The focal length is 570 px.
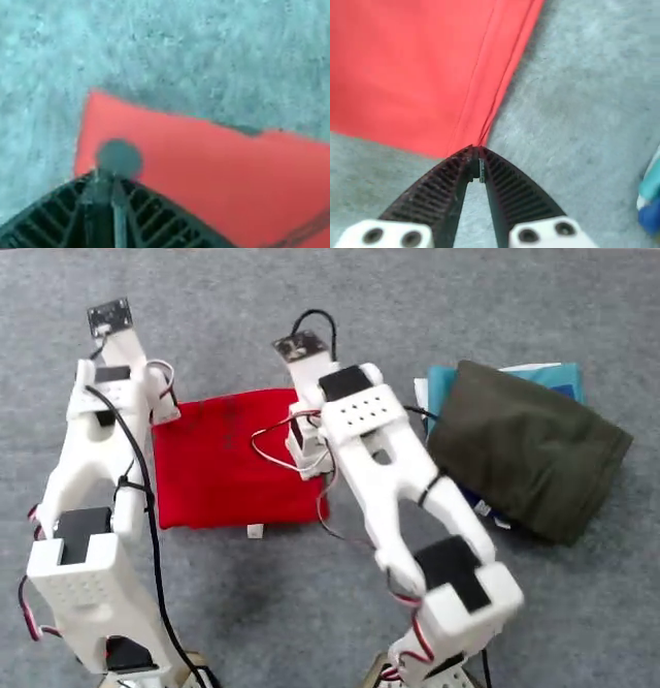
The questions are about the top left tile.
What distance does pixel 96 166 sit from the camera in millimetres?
138

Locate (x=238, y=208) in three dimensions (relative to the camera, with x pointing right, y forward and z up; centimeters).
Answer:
(1.7, 13.7, -2.0)

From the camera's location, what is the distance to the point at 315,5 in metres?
0.146

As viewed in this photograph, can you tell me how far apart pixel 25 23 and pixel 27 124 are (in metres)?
0.025

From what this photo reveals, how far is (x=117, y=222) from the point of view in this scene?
116 mm

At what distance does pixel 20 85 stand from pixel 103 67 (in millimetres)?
21

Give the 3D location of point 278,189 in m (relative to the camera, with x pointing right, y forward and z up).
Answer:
(0.026, 0.137, -0.015)

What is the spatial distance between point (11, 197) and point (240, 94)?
63 millimetres

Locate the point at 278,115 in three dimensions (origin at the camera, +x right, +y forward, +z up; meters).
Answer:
(0.029, 0.149, 0.002)

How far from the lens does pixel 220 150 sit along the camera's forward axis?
5.35 inches

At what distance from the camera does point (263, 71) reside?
146mm

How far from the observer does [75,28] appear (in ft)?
0.454

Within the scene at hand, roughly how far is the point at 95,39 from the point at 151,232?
0.053m

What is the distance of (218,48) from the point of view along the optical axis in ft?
0.472

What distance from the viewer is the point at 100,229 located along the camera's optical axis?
0.118 meters

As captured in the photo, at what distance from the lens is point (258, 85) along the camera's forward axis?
147 mm
